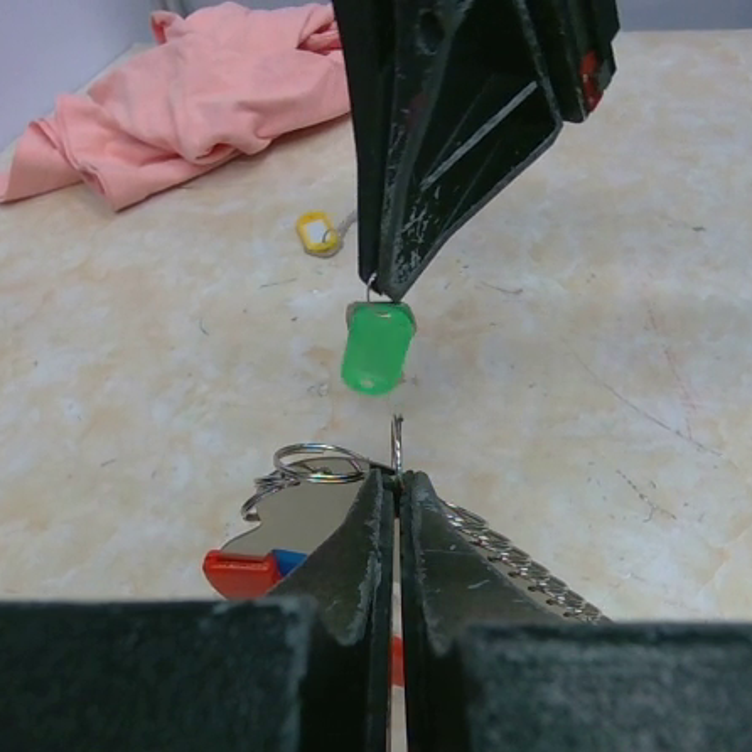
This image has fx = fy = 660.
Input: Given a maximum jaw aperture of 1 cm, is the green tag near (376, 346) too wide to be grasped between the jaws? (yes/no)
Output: yes
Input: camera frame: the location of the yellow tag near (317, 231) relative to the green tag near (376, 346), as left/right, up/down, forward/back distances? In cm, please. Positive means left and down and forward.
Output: 4.7, -9.8, 22.6
